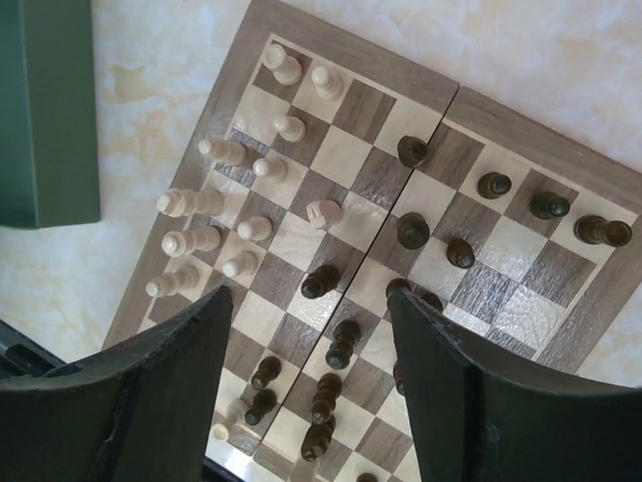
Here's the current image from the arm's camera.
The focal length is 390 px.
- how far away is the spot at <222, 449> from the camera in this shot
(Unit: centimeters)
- 31.9 cm.
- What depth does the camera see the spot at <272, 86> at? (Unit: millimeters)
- 252 mm.
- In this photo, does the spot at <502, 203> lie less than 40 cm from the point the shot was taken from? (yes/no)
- Yes.
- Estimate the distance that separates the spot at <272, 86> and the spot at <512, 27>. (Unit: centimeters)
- 15.4 cm.
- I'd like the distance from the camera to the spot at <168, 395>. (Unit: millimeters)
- 85 mm.
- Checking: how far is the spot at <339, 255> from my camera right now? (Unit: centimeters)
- 25.4 cm.
